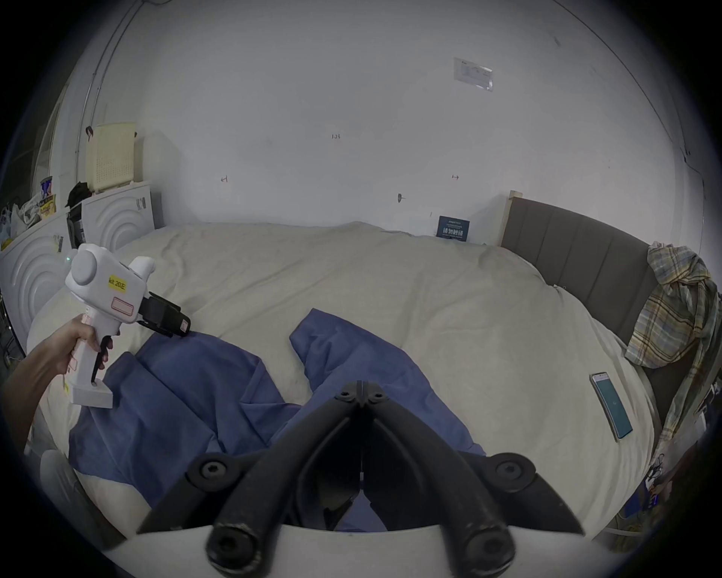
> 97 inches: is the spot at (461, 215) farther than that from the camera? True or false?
False.
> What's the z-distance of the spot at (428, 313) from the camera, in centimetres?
About 40.4 centimetres.
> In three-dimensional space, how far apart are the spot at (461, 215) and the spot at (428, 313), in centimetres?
About 84.5 centimetres.
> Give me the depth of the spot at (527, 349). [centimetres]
About 31.3 centimetres.
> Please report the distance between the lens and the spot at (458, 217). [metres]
About 1.013 metres.
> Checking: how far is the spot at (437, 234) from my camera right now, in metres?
About 1.060 metres.
